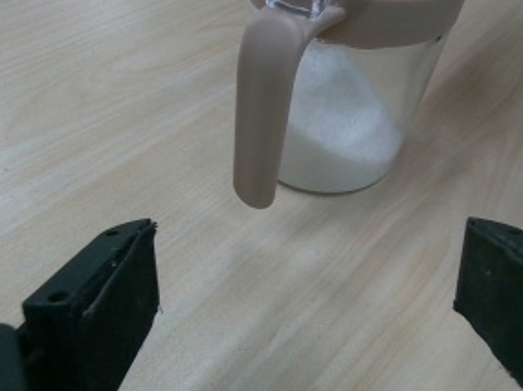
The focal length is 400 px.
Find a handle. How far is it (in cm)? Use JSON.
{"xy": [281, 32], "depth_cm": 11.1}
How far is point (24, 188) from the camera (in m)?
0.181
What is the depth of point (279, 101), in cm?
12.0
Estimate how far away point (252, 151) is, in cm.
13.4
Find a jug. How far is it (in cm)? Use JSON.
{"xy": [340, 50], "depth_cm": 13.3}
